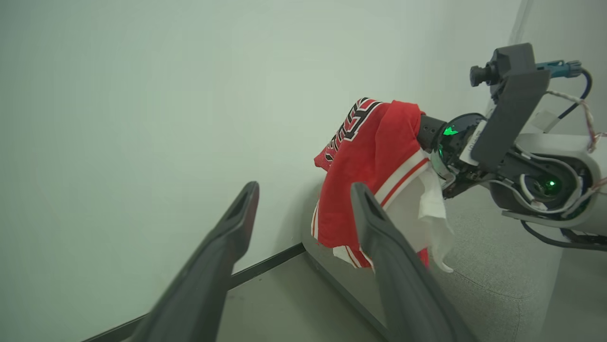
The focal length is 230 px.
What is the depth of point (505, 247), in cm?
41.5
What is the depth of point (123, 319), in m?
0.51
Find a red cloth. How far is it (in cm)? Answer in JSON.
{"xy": [372, 146], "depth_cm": 23.6}
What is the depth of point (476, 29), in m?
0.92
